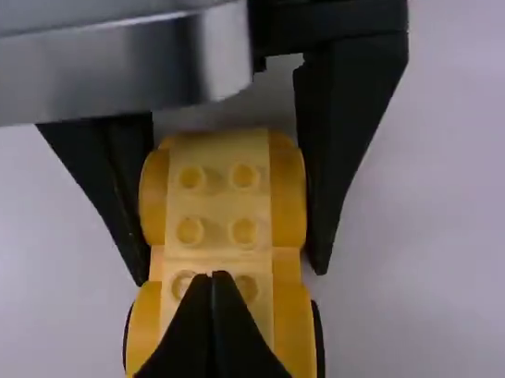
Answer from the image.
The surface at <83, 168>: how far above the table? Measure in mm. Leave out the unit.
49

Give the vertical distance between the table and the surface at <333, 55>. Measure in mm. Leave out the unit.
66

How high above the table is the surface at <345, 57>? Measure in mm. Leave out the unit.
66

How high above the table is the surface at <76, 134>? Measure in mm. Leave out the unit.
58

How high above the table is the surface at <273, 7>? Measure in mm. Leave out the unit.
76

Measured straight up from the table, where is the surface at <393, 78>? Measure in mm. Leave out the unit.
61

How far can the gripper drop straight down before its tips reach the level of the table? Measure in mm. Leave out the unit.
44

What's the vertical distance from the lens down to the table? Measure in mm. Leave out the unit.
144

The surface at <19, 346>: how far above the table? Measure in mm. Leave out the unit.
0

